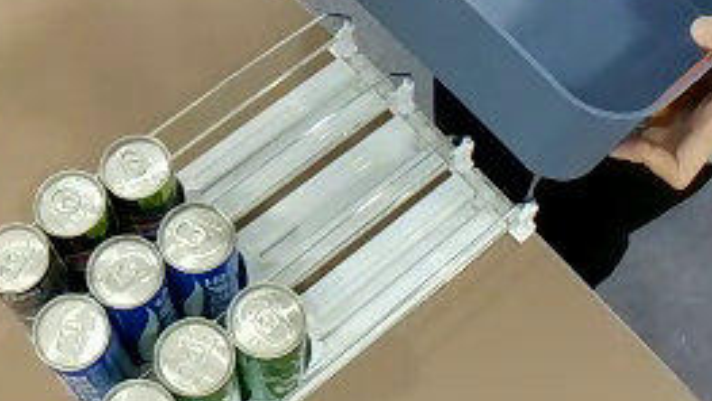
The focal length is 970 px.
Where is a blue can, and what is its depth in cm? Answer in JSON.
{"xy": [196, 239], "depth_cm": 63.9}
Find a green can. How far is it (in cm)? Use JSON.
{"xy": [269, 318], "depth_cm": 62.1}
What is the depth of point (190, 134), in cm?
83.1
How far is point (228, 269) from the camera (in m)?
0.645
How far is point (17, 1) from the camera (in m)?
0.880
